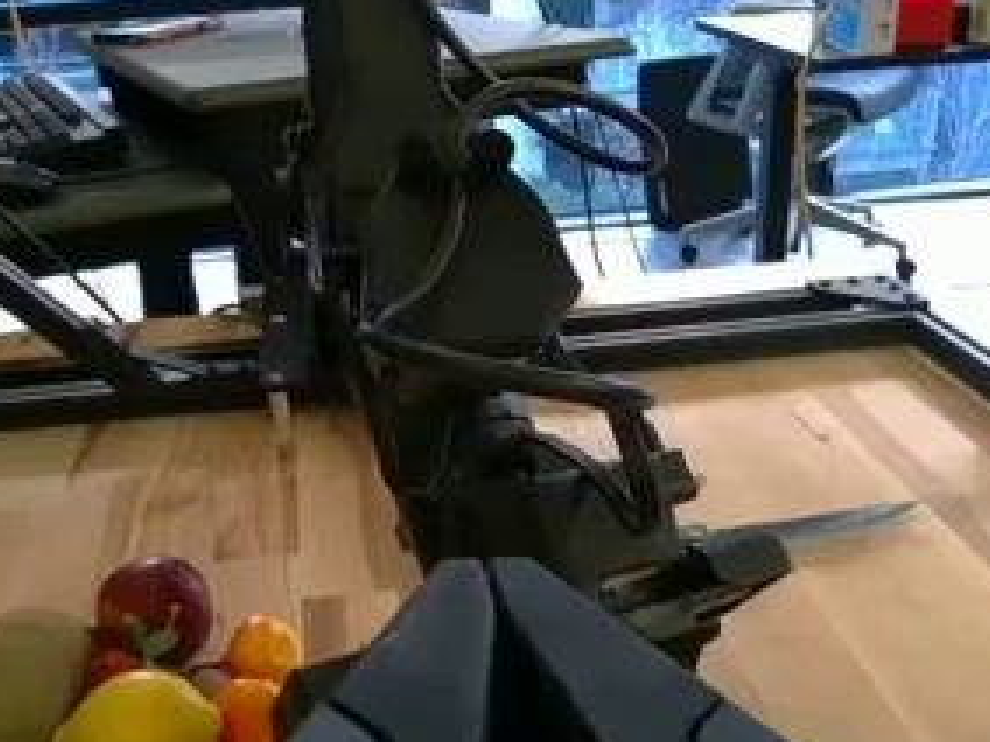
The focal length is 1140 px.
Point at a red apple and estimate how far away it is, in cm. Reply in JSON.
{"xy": [155, 614], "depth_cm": 45.3}
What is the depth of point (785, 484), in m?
0.587
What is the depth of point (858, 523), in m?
0.543
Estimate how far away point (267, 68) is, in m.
1.030
